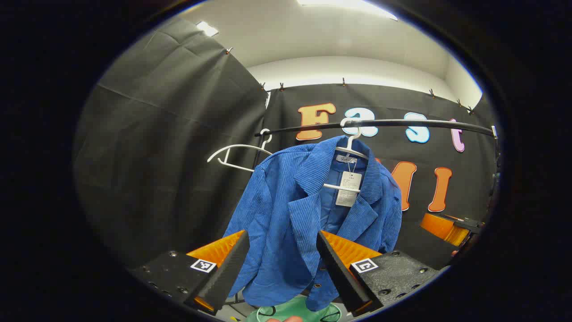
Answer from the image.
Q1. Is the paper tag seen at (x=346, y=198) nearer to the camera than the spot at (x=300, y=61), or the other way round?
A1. paper tag seen at (x=346, y=198)

